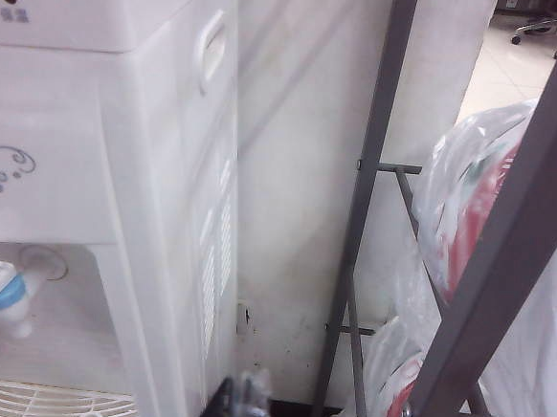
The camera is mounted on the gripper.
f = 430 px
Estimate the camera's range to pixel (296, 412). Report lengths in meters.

Close to 0.816 m.

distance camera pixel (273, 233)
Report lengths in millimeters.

Pixel (273, 233) sits about 600 mm away.

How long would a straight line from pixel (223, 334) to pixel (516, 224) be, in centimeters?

Estimated: 45.0 cm.

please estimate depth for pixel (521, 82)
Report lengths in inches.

Close to 104.7 in.

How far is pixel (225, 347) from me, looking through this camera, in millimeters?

I'd estimate 573 mm.

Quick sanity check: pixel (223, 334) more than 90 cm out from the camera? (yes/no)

no

